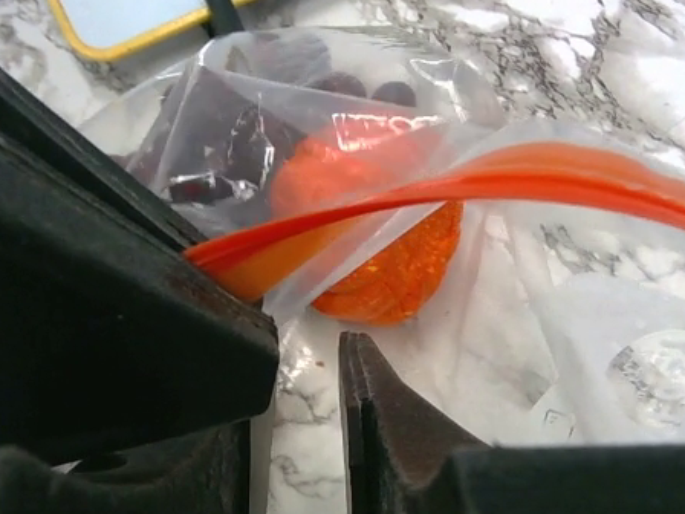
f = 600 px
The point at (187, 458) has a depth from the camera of 7 cm.
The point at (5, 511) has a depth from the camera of 3 cm.
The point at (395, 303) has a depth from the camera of 21 cm.
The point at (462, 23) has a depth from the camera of 34 cm.
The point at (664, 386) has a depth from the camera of 21 cm.
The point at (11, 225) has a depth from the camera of 5 cm.
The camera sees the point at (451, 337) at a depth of 24 cm.
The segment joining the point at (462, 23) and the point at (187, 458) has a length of 32 cm.
